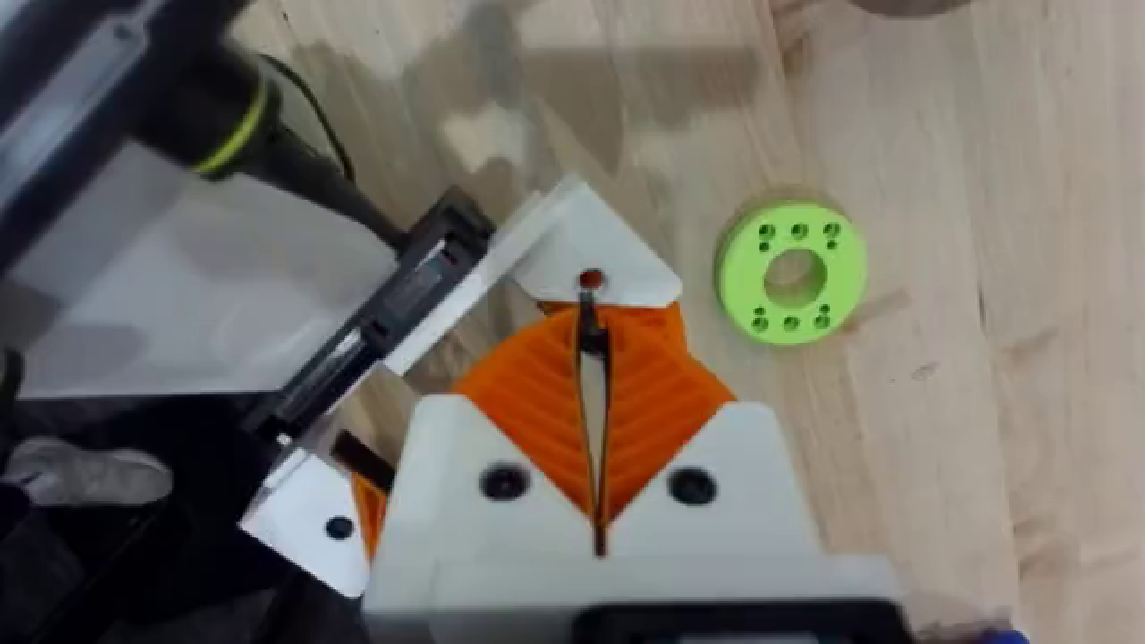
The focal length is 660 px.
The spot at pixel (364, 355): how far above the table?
approximately 18.7 cm
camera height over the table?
approximately 37.9 cm
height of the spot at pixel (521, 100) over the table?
approximately 0.0 cm
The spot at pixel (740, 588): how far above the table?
approximately 31.3 cm
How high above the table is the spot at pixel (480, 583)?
approximately 31.0 cm
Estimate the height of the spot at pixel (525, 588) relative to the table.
approximately 31.1 cm
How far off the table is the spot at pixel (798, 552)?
approximately 30.6 cm
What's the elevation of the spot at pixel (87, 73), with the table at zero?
approximately 29.3 cm
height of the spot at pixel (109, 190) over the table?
approximately 27.2 cm
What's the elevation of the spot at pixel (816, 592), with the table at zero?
approximately 31.5 cm
